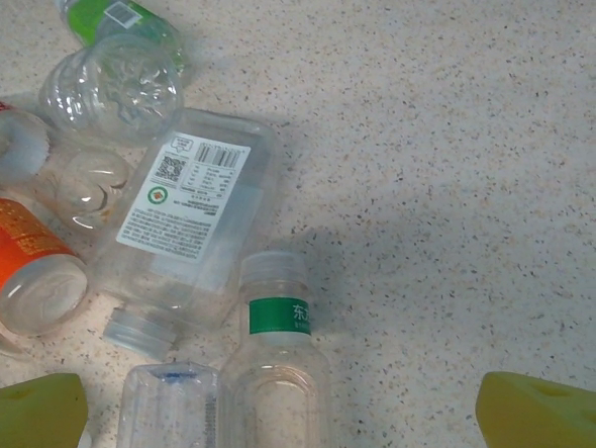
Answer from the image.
Question: how much sideways and how much vertical for the gripper to target the bottle near (x=276, y=439)
Give it in centimetres. Answer in a sentence.
Answer: Move the gripper 0.1 centimetres to the left and 13.0 centimetres down.

Question: would 5 centimetres of forward travel leave the gripper short of the bottle near (x=276, y=439)
Return a boolean.
Answer: True

